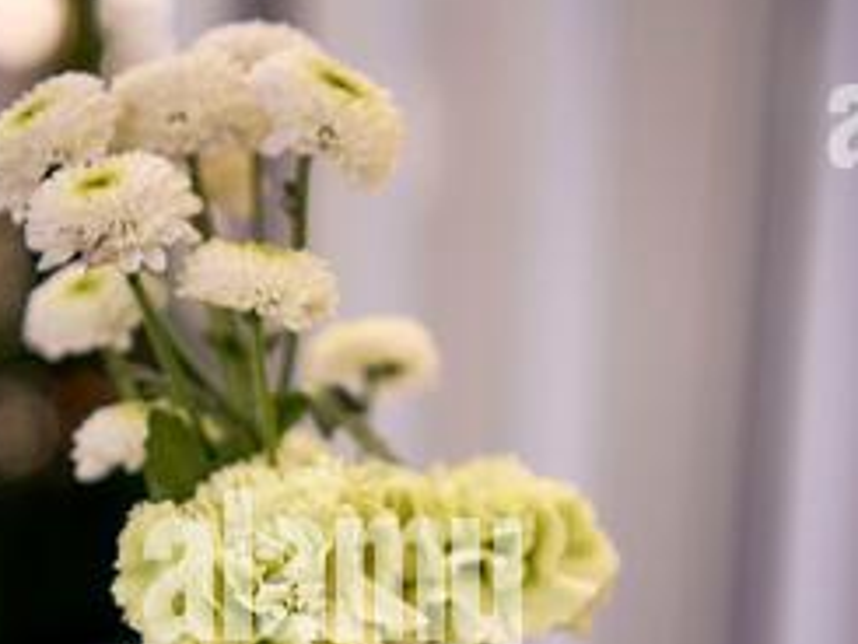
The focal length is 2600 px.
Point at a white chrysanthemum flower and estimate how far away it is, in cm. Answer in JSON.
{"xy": [113, 215], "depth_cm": 51.9}
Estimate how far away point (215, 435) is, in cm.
57.3
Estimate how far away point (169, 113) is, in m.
0.55
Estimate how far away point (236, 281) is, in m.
0.53
